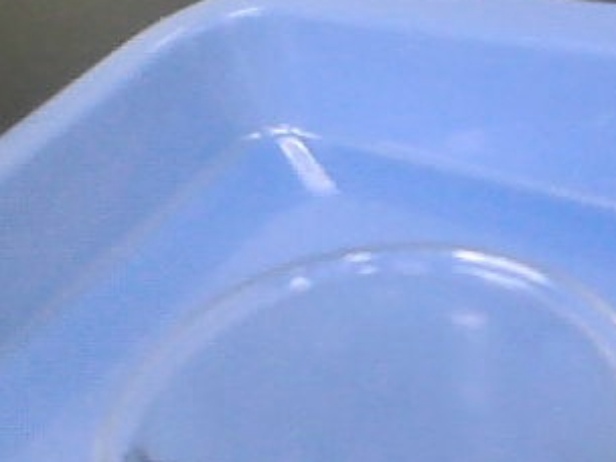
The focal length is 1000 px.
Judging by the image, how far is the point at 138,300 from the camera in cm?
23.1

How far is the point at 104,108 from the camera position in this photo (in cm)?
22.9

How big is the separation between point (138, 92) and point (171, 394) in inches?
4.98

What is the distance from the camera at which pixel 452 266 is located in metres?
0.12

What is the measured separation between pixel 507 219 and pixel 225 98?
0.08 m

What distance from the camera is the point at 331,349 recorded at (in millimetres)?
121

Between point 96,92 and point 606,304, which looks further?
point 96,92

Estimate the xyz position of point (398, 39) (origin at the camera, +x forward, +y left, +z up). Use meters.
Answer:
(0.207, -0.019, 0.039)

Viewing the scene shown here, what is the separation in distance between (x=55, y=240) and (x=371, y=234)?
68 mm

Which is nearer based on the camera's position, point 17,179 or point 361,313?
point 361,313

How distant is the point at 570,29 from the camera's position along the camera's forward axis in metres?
0.19

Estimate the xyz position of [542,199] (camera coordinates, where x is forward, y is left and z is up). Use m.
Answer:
(0.195, -0.046, 0.006)

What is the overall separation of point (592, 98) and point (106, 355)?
117 mm

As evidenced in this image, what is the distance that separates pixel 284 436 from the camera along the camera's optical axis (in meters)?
0.12

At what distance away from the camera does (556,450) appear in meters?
0.12

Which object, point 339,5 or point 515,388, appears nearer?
point 515,388

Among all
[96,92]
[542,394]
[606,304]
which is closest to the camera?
[542,394]

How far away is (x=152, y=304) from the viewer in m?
0.23

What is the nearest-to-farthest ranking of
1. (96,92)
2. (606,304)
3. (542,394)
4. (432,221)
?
(542,394) → (606,304) → (432,221) → (96,92)

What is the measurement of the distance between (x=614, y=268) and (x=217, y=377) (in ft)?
0.30

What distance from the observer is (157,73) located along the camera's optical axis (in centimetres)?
23.3

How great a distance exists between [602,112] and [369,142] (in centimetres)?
5.6

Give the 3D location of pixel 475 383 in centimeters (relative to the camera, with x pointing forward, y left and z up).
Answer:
(12.0, -2.0, -1.9)
